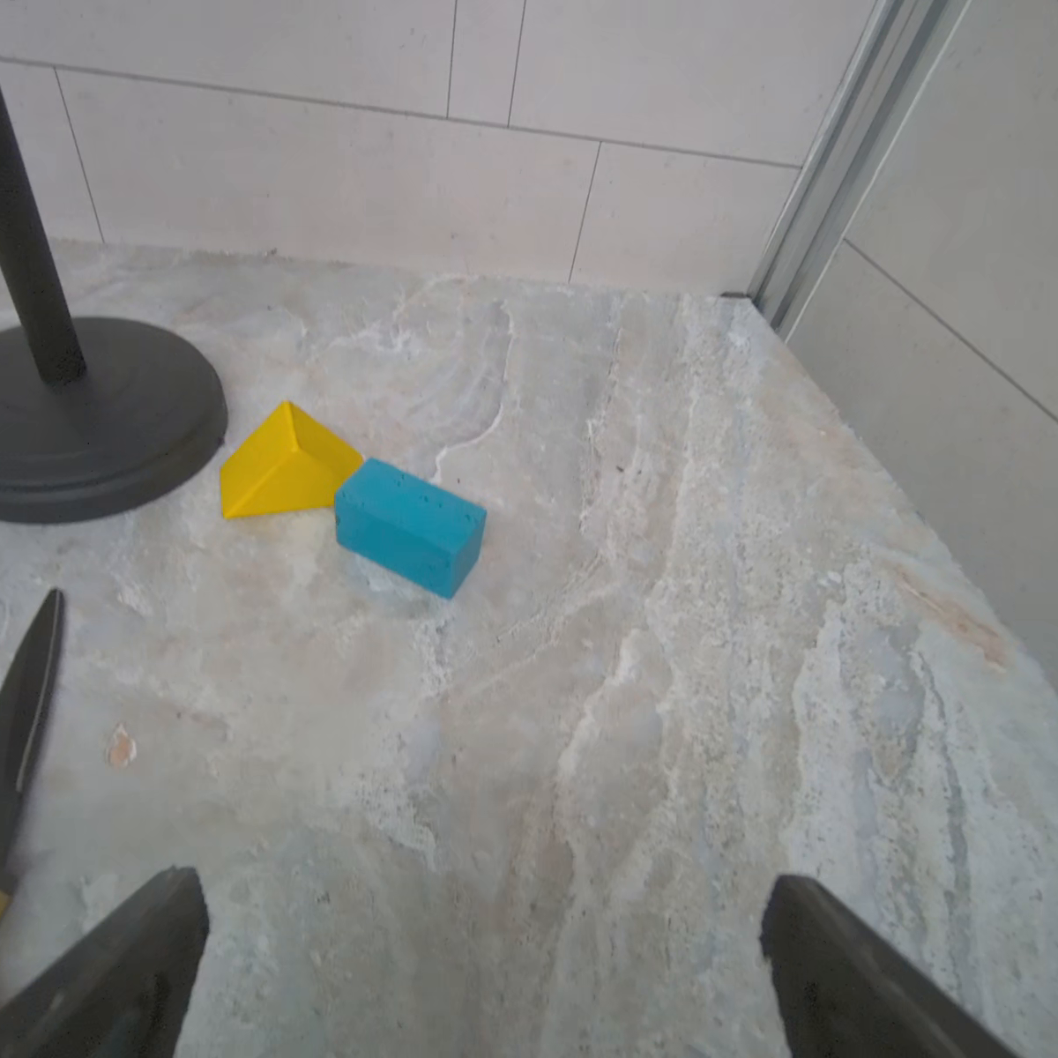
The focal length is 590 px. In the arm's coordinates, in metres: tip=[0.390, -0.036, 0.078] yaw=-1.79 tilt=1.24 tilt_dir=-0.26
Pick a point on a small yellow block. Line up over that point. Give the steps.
Small yellow block: pixel (292, 465)
Going straight down, the gripper lands at: (454, 987)
Error right in the image: about -0.070 m
Error up in the image: about 0.149 m
Image right, in the arm's axes = (cos(yaw), sin(yaw)) = (cos(-1.79), sin(-1.79)) = (-0.217, -0.976)
Image up, in the arm's axes = (-sin(yaw), cos(yaw)) = (0.976, -0.217)
Move = error right * image right + error up * image up = -0.070 * (-0.217, -0.976) + 0.149 * (0.976, -0.217) = (0.161, 0.036) m
New position = tip + move = (0.390, -0.036) + (0.161, 0.036) = (0.551, 0.000) m
Distance to move = sqrt(0.161^2 + 0.036^2) = 0.165 m
Lined up before moving (within 0.02 m)? 0.165 >= 0.02, so no
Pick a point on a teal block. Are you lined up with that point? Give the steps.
Teal block: pixel (404, 523)
Going straight down, the gripper lands at: (454, 987)
Error right in the image: about -0.025 m
Error up in the image: about 0.123 m
Image right, in the arm's axes = (cos(yaw), sin(yaw)) = (cos(-1.79), sin(-1.79)) = (-0.217, -0.976)
Image up, in the arm's axes = (-sin(yaw), cos(yaw)) = (0.976, -0.217)
Move = error right * image right + error up * image up = -0.025 * (-0.217, -0.976) + 0.123 * (0.976, -0.217) = (0.125, -0.002) m
New position = tip + move = (0.390, -0.036) + (0.125, -0.002) = (0.515, -0.038) m
Distance to move = sqrt(0.125^2 + (-0.002)^2) = 0.125 m
Lined up (within 0.02 m)? 0.125 >= 0.02, so no
